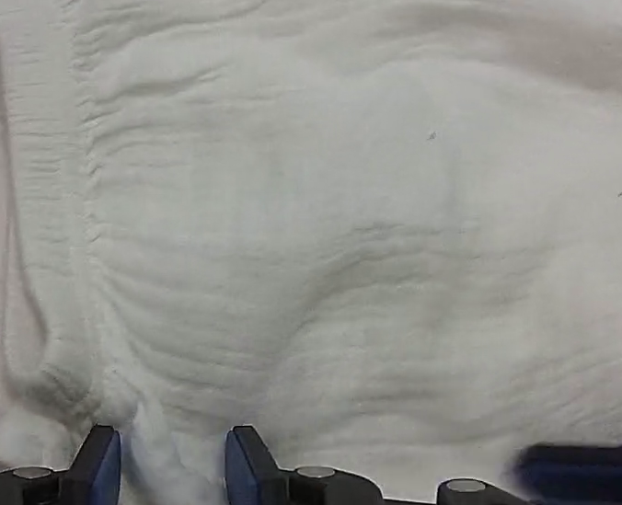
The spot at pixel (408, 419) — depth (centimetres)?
14.5

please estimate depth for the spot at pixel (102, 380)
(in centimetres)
13.1

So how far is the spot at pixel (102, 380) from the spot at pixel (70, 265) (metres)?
0.026

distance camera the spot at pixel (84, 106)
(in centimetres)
15.8

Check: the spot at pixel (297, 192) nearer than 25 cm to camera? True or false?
true

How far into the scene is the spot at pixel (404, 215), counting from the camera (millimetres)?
154

